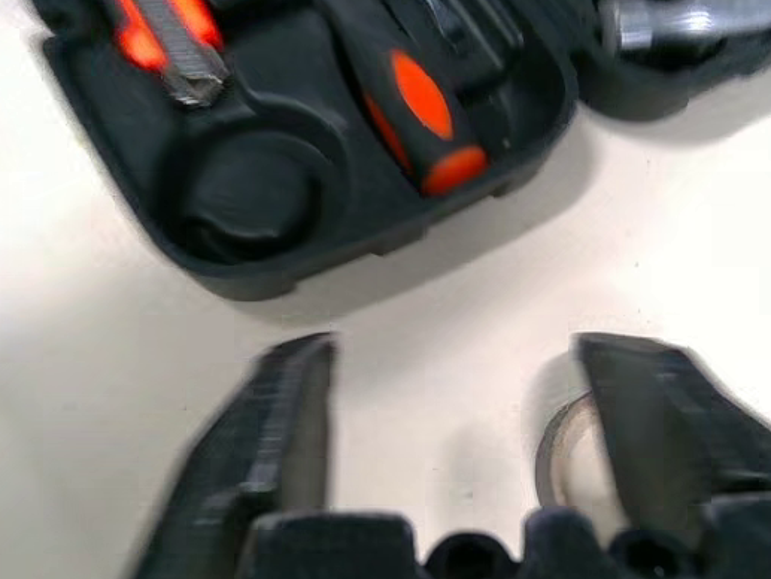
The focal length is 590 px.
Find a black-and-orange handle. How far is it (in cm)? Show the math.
Location: (410, 91)
Endpoints: (362, 97), (421, 63)
Span in pixels = √((421 − 362)² + (97 − 63)²) = 68 px
True span ≈ 2.2 cm
Depth = focal length × true span ÷ span in pixels = 590 × 2.2 ÷ 68 = 19.1 cm
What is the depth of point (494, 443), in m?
0.166
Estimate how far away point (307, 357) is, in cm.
8.7
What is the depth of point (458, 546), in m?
0.062
